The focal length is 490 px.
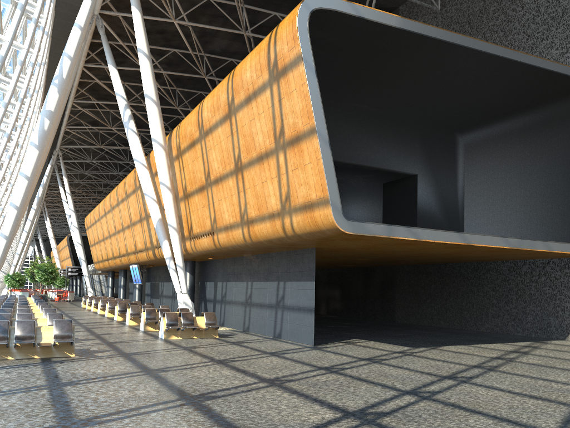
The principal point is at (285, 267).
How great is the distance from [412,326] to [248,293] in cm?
962

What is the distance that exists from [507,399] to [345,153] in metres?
12.4

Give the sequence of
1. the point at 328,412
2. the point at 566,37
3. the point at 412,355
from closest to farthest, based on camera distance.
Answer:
the point at 328,412, the point at 412,355, the point at 566,37

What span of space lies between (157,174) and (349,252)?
10.4 meters

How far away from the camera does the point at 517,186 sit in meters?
19.3

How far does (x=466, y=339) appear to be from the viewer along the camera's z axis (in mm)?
18472

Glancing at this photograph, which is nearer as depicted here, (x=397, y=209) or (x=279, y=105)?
(x=279, y=105)

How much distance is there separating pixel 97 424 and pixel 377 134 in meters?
16.2

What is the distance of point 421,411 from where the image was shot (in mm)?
7179

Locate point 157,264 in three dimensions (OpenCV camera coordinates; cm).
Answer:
(-766, -18, 2955)

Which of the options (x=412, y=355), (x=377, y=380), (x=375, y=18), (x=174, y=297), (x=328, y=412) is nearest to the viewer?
(x=328, y=412)

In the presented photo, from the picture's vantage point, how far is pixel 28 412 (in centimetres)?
664

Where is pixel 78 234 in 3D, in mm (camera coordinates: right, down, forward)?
(-20434, -3266, 48624)

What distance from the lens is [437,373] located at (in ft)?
34.5

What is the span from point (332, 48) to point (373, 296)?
18185 millimetres

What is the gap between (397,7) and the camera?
28291 mm

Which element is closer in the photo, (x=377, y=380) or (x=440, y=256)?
(x=377, y=380)

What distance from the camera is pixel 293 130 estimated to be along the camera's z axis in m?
11.8

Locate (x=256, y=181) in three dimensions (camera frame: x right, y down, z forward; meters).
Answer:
(-0.82, -2.45, 14.01)

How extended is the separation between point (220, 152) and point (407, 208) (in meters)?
8.88

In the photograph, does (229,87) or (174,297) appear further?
(174,297)

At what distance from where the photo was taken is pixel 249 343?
15.4m

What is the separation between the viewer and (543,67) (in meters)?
15.0
